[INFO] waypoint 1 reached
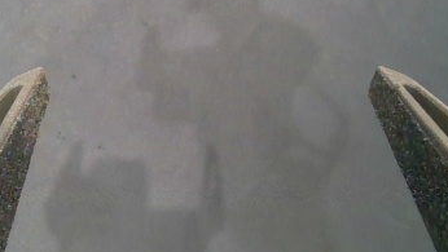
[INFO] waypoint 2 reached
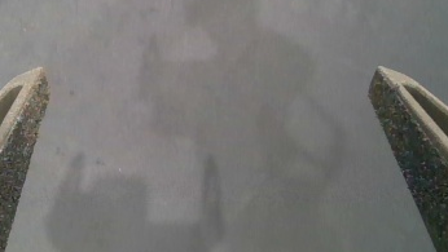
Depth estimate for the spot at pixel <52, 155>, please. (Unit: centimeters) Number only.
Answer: 31.0
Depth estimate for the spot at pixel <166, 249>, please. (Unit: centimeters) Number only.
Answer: 32.6
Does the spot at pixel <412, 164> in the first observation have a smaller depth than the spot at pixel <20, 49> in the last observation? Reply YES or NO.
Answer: YES
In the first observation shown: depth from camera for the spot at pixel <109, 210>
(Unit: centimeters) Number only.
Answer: 31.3
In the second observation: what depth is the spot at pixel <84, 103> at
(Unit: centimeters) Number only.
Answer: 31.9
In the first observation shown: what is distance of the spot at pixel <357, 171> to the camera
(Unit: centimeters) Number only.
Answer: 36.5
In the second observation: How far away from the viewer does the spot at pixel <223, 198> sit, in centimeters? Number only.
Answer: 34.0
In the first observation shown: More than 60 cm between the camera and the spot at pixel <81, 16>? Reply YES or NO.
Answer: NO
